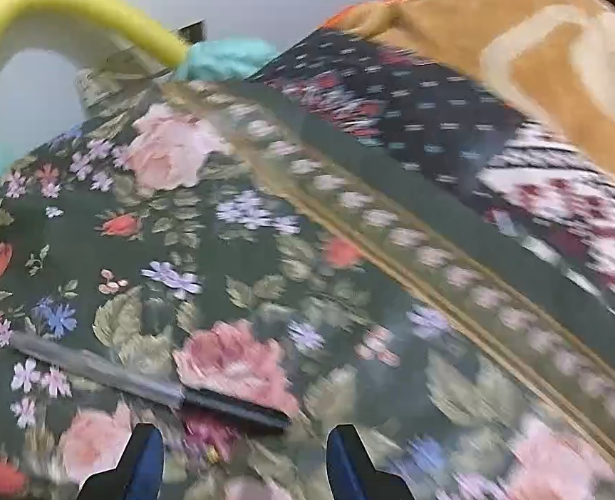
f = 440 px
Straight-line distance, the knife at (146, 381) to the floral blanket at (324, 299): 9 cm.
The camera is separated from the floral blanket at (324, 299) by 22 cm.
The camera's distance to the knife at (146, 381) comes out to 17 cm.
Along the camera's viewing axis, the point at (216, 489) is 16 cm out.
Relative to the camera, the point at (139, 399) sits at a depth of 17 cm.
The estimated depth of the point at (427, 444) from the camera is 18 cm.
